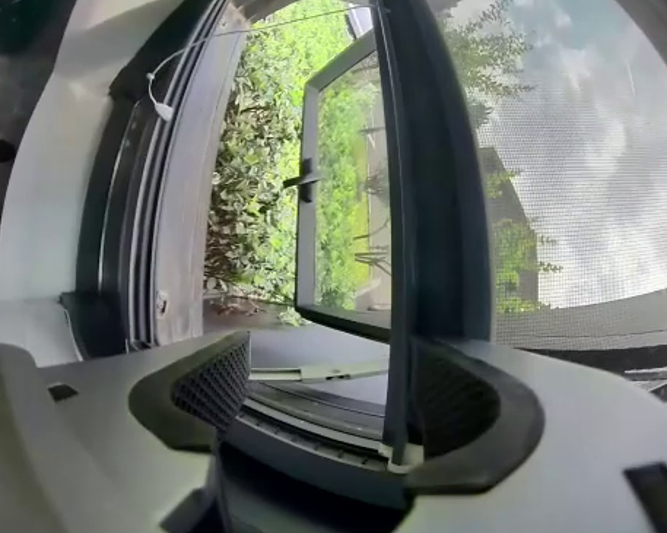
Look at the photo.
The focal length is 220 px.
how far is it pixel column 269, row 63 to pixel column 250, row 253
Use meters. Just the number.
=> 0.621
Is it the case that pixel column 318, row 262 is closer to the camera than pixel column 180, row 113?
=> no
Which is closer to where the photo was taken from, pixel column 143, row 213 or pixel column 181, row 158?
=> pixel column 143, row 213
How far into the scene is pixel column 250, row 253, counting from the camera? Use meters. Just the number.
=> 0.554
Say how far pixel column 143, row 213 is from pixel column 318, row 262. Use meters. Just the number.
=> 0.380
